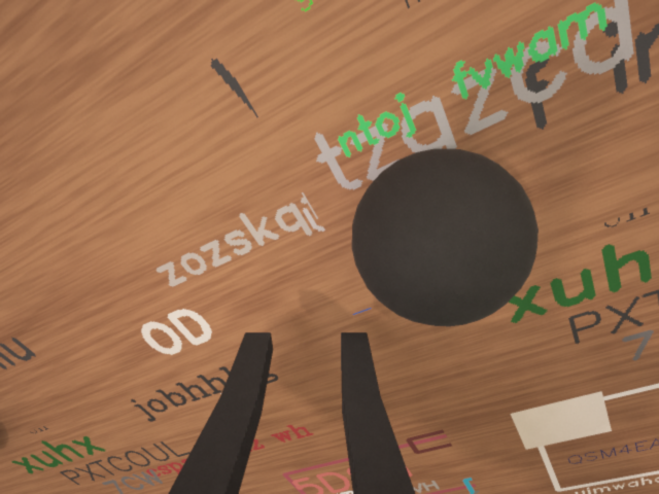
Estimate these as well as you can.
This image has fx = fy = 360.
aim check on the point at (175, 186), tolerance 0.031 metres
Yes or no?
No
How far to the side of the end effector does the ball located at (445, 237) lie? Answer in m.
0.037 metres right
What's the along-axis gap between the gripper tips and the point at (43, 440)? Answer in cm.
4.2 centimetres
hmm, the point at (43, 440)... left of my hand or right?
Left
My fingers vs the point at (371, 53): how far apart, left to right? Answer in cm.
2.2 centimetres right
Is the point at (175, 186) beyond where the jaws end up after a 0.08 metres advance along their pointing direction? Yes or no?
No
